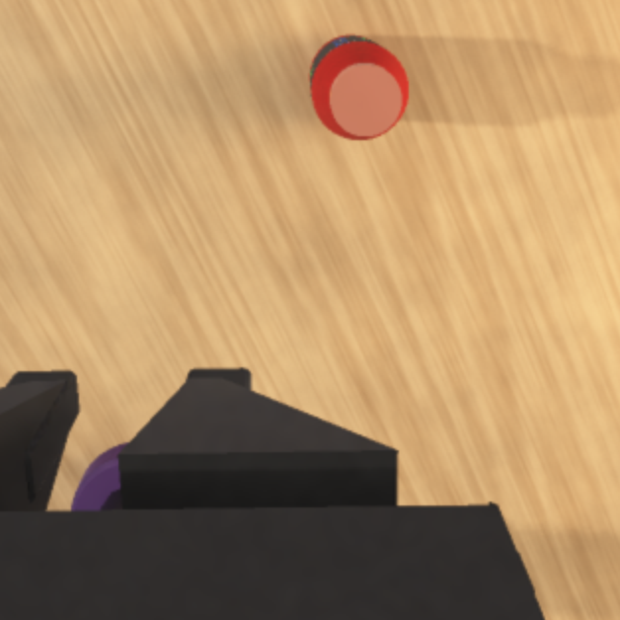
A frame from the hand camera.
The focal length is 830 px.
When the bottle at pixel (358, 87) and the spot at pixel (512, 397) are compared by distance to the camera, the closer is the bottle at pixel (358, 87).
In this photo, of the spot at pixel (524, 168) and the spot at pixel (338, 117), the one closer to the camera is the spot at pixel (338, 117).
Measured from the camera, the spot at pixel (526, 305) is 50 cm away.
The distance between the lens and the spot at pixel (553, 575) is 57 cm.
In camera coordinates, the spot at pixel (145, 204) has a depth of 47 cm.
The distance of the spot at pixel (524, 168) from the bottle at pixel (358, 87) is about 16 cm.
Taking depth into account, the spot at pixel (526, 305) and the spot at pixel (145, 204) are 23 cm apart.
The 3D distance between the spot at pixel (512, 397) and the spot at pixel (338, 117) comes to 25 cm.
